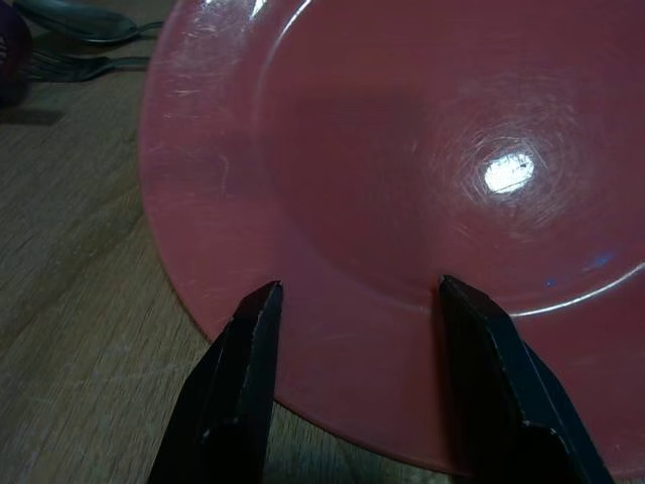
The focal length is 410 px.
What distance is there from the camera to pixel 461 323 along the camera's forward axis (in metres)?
0.091

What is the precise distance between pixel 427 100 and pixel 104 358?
0.400 ft

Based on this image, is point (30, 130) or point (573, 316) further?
point (30, 130)

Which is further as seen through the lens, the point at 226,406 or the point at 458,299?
the point at 458,299

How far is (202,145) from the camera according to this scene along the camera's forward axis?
0.128 metres

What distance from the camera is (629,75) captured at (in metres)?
0.118

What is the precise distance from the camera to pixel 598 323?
4.02 inches

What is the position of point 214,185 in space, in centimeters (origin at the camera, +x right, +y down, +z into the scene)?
(-3.4, -1.6, 12.4)

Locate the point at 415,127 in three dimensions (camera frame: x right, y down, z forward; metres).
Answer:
(0.027, -0.033, 0.122)

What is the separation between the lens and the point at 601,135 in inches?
4.53

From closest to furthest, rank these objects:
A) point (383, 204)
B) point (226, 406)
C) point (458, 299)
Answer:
1. point (226, 406)
2. point (458, 299)
3. point (383, 204)

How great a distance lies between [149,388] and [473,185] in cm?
10.7

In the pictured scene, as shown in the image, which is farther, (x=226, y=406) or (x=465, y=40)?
(x=465, y=40)

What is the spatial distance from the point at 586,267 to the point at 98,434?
13.6 centimetres

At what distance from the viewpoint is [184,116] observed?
130mm

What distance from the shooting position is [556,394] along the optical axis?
6.9 cm

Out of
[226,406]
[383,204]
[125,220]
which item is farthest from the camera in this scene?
[125,220]

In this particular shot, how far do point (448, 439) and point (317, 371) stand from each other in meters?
0.033

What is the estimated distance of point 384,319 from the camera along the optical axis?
0.352 feet

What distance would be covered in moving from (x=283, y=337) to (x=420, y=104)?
0.079m

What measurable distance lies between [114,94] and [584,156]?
0.202 m

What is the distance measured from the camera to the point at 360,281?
11.3 cm

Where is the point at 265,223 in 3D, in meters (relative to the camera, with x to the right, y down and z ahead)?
(-0.018, -0.004, 0.120)
